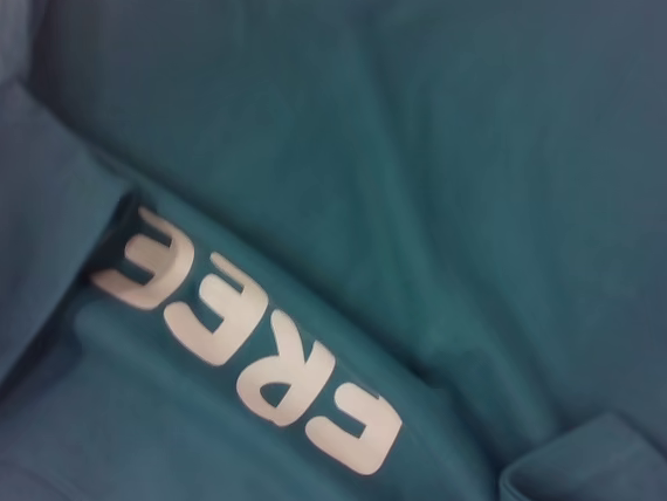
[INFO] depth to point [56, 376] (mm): 311
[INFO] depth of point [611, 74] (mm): 347
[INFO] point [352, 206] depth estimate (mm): 331
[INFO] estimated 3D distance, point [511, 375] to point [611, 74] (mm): 159
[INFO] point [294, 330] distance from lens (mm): 311
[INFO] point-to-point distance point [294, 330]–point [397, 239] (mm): 63
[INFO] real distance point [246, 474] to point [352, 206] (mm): 127
